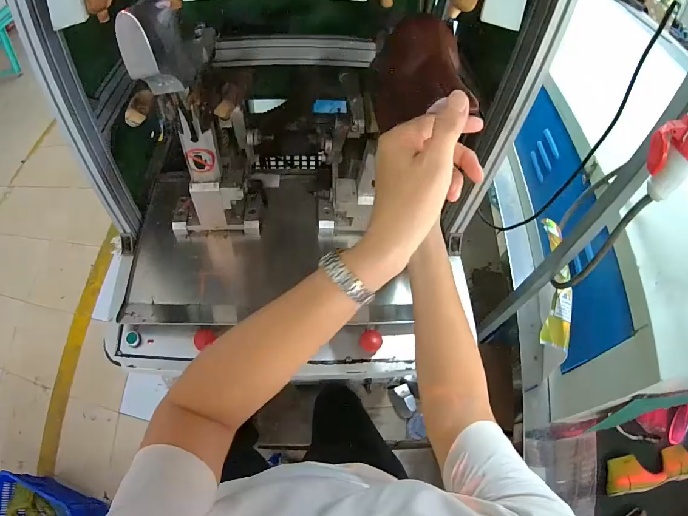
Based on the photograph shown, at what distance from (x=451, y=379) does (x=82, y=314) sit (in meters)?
1.704

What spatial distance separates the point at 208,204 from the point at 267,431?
910mm

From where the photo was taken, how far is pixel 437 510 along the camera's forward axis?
0.249 m

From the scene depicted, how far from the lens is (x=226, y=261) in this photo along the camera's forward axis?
2.628ft

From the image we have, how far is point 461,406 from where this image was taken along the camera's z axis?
399 mm

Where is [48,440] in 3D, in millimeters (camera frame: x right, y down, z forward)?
(-1321, 818, 1131)

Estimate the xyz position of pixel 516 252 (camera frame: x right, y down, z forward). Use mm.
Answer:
(476, -18, 958)

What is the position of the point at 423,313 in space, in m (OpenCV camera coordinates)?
(0.101, 0.070, 0.464)

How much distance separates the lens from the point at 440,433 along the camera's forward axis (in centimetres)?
39.0

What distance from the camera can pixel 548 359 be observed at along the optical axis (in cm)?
81.6

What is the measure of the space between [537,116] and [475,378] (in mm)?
907

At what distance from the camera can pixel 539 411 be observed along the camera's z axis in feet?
2.429

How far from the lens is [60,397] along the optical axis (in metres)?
1.236

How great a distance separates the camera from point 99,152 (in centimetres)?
52.6

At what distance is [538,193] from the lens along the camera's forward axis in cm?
94.1

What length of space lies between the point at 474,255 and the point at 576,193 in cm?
112.6
